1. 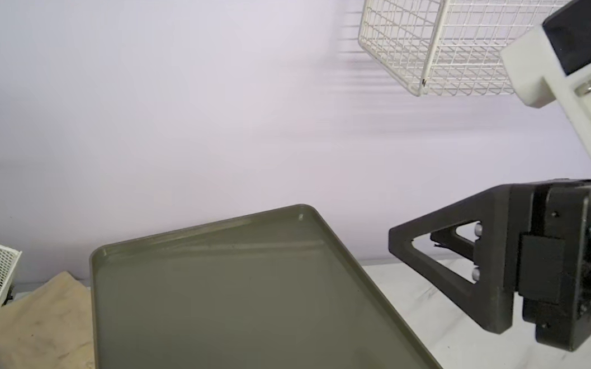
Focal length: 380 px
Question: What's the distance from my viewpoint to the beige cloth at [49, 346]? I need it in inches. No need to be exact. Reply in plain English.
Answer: Measured from the camera, the beige cloth at [49, 346] is 17 inches away.

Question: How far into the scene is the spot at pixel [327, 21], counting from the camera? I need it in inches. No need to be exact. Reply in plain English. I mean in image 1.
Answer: In camera coordinates, the spot at pixel [327, 21] has a depth of 18 inches.

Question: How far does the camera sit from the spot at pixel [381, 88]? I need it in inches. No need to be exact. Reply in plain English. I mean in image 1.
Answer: The estimated depth of the spot at pixel [381, 88] from the camera is 20 inches.

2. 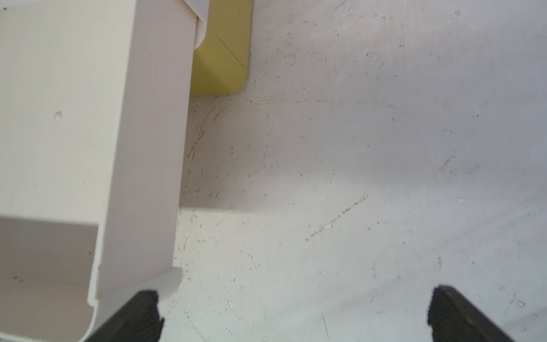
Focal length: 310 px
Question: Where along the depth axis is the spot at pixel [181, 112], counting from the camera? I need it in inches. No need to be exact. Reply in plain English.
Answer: The z-distance from the camera to the spot at pixel [181, 112] is 7 inches.

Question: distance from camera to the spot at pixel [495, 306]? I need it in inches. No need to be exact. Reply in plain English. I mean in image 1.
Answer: The camera is separated from the spot at pixel [495, 306] by 7 inches.

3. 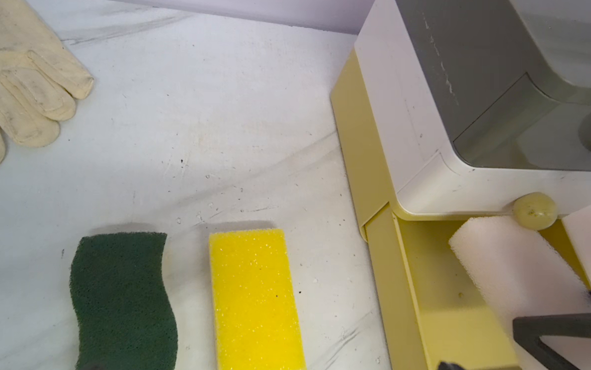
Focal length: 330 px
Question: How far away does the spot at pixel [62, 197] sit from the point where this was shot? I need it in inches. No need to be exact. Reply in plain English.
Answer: In this image, the depth of the spot at pixel [62, 197] is roughly 11 inches.

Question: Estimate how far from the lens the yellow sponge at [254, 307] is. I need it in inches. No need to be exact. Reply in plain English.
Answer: In camera coordinates, the yellow sponge at [254, 307] has a depth of 11 inches.

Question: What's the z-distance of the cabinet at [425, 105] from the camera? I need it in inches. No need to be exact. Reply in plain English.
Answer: The camera is separated from the cabinet at [425, 105] by 10 inches.

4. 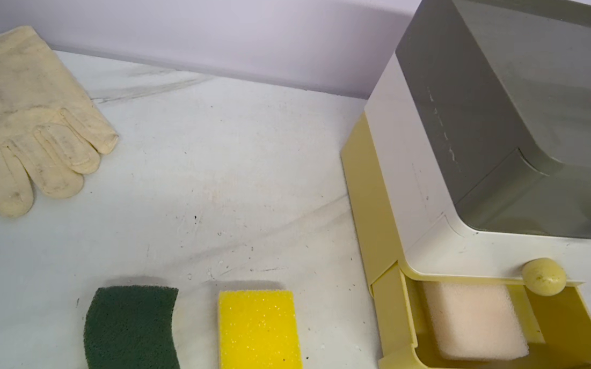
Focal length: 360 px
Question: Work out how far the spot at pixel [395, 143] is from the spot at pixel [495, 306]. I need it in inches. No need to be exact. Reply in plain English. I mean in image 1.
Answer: Measured point to point, the spot at pixel [395, 143] and the spot at pixel [495, 306] are 15 inches apart.

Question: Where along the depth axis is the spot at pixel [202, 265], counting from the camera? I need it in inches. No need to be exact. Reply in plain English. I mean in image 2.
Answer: The spot at pixel [202, 265] has a depth from the camera of 10 inches.

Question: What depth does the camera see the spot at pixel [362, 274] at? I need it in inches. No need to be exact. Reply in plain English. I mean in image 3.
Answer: The spot at pixel [362, 274] lies at roughly 13 inches from the camera.

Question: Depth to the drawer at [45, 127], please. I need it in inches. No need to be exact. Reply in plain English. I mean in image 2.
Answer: The distance between the lens and the drawer at [45, 127] is 9 inches.

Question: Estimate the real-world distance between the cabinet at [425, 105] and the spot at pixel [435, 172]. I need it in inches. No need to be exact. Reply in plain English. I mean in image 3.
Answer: Straight-line distance, the cabinet at [425, 105] to the spot at pixel [435, 172]: 2 inches.

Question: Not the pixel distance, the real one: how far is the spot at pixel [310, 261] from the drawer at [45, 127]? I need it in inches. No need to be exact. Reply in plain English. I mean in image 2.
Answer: The Euclidean distance from the spot at pixel [310, 261] to the drawer at [45, 127] measures 8 inches.

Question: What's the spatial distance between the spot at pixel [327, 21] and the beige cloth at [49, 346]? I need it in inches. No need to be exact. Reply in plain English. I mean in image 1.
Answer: The Euclidean distance from the spot at pixel [327, 21] to the beige cloth at [49, 346] measures 19 inches.

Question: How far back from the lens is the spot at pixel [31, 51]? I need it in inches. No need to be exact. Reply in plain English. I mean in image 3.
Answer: Measured from the camera, the spot at pixel [31, 51] is 13 inches away.

